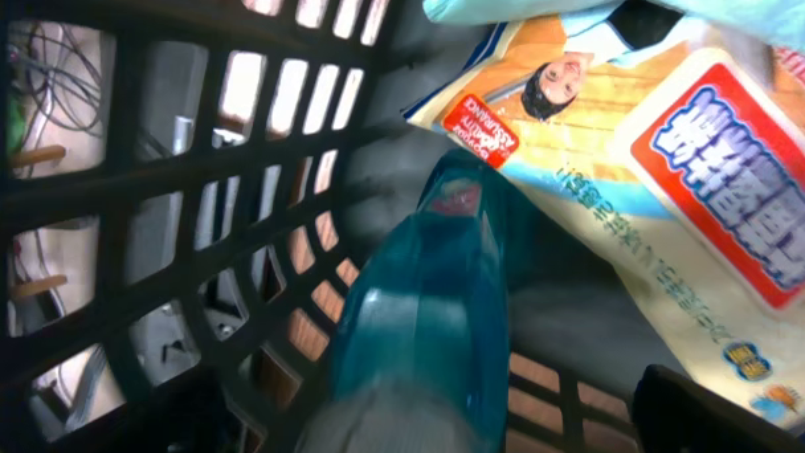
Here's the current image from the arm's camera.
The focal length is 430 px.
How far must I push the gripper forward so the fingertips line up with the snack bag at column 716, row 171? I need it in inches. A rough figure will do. 3 in more.
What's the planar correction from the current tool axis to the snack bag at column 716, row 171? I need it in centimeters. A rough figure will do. Go 10 cm to the right and 3 cm up.
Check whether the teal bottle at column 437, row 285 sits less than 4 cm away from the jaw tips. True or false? true
